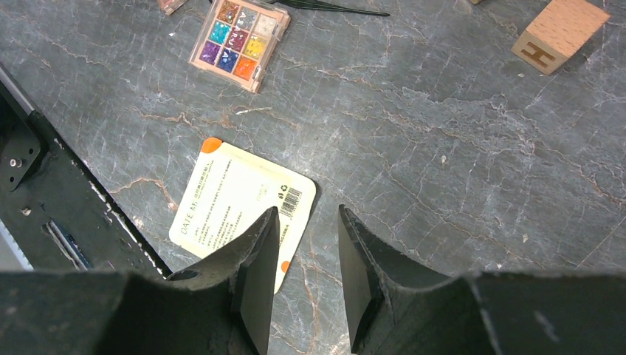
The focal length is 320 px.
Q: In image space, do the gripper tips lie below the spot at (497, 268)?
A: no
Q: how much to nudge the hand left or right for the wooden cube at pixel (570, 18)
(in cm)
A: right: 15 cm
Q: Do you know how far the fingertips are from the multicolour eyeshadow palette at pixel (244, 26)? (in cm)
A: around 20 cm
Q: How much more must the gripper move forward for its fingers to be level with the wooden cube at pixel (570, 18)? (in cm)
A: around 10 cm
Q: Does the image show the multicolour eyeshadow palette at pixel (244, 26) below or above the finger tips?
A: above
